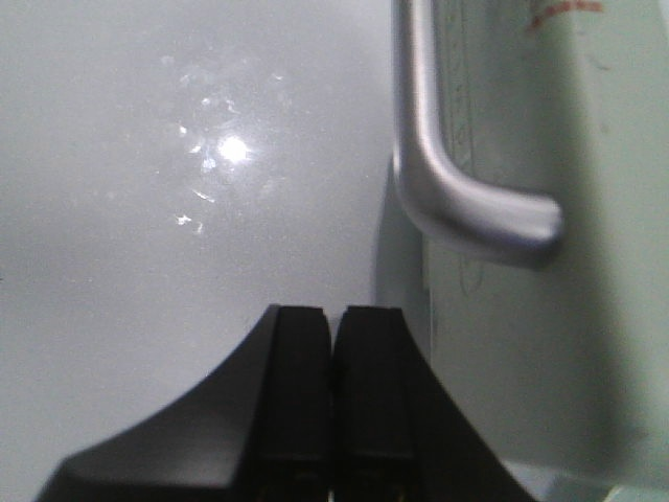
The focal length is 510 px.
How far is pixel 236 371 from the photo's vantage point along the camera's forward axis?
0.284ft

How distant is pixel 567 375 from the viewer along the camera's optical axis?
0.130 metres

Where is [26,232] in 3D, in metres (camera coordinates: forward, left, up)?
(0.325, 0.194, -0.003)

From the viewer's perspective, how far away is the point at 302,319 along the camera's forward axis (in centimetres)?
10.8

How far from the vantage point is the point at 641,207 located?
0.124 meters

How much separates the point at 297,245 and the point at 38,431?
18.7 centimetres

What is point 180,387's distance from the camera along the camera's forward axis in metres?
0.313

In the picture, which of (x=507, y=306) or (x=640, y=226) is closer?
(x=640, y=226)

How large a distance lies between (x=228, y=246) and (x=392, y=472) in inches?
11.44

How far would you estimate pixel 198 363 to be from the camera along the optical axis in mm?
320

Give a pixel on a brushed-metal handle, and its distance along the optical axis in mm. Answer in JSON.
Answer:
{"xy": [461, 199], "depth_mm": 136}

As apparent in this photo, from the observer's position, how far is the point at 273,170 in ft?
1.235

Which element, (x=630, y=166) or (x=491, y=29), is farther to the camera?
(x=491, y=29)

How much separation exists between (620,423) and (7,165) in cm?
36.5

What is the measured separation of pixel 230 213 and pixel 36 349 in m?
0.142

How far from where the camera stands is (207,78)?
0.391 m

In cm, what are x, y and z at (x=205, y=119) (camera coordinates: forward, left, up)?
(37.9, 9.6, 8.0)

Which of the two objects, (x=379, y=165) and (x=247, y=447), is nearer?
(x=247, y=447)
